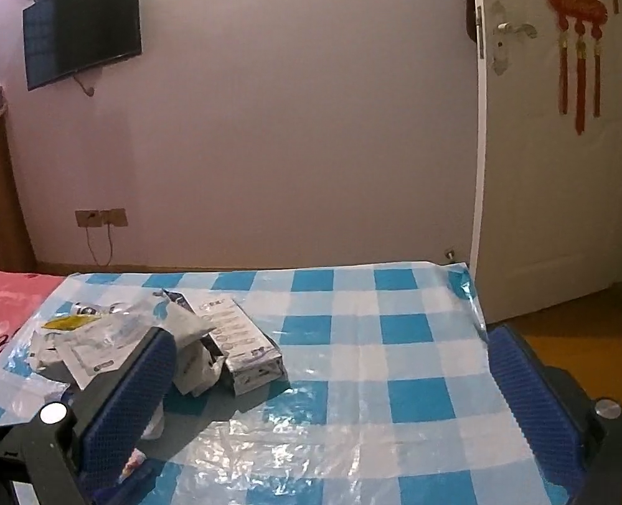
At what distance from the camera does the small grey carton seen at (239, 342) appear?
The depth of the small grey carton seen at (239, 342) is 36.4 cm.
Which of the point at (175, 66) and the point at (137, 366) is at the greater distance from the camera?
Depth comparison of the point at (175, 66) and the point at (137, 366): the farther is the point at (175, 66).
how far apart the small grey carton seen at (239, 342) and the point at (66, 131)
Taking depth into account, the small grey carton seen at (239, 342) and the point at (66, 131) are 173.7 cm apart.
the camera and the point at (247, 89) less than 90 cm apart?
no
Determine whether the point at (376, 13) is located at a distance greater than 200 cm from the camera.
no
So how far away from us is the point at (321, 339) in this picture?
The point at (321, 339) is at a depth of 41.6 cm.
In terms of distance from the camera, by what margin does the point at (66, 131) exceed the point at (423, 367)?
The distance from the camera to the point at (66, 131) exceeds that to the point at (423, 367) by 115.7 cm.
